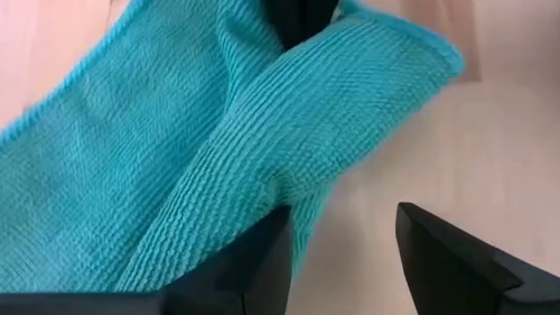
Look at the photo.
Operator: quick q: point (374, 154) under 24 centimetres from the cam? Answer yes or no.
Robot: yes
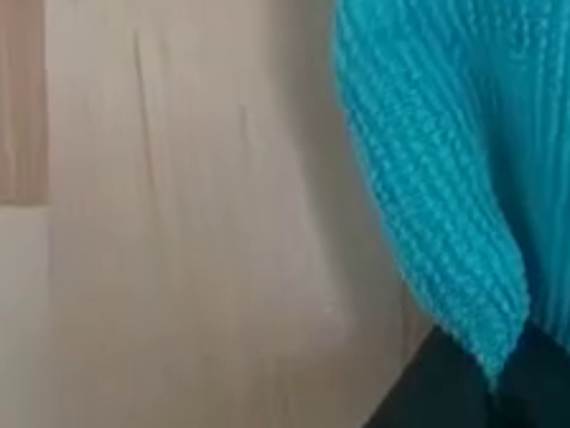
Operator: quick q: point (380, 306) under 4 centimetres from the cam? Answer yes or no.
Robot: no
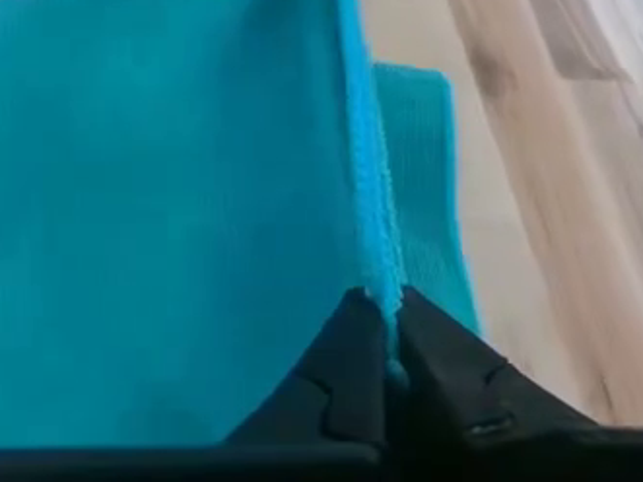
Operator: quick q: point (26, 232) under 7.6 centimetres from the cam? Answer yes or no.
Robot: no
